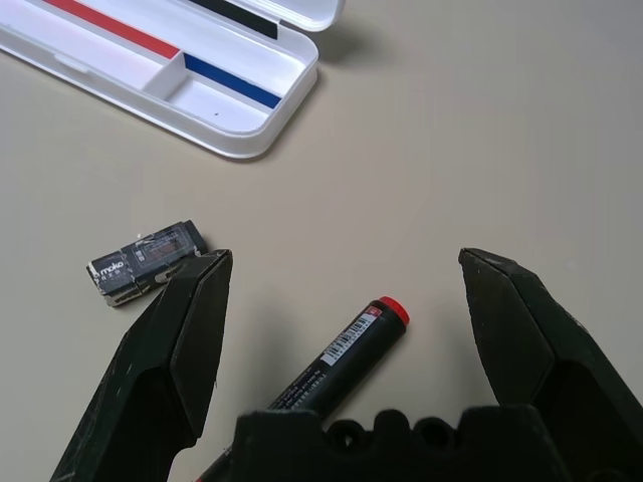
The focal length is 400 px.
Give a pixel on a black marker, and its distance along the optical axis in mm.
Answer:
[342, 351], 151 mm

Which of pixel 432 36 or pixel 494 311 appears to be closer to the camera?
pixel 494 311

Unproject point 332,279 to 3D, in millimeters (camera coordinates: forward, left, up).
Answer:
(172, -7, -17)

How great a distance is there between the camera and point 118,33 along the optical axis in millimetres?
214

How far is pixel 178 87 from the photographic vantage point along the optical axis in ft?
0.70

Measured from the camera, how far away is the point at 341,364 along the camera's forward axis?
0.15 metres

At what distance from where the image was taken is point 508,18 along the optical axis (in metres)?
0.29

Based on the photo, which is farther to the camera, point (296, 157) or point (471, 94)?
point (471, 94)

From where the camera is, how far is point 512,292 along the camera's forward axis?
9.3cm

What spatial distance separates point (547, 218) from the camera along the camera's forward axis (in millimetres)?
204

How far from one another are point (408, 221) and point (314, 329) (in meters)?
0.07

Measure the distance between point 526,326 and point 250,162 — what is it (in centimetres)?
14.7

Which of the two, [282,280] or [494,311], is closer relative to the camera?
[494,311]

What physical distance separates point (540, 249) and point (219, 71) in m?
0.19

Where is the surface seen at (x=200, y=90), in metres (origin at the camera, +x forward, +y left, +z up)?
(0.215, 0.062, 0.081)

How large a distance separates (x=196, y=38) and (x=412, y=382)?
21.5cm

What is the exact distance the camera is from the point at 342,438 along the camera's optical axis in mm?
61

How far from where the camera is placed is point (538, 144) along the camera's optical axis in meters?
0.23
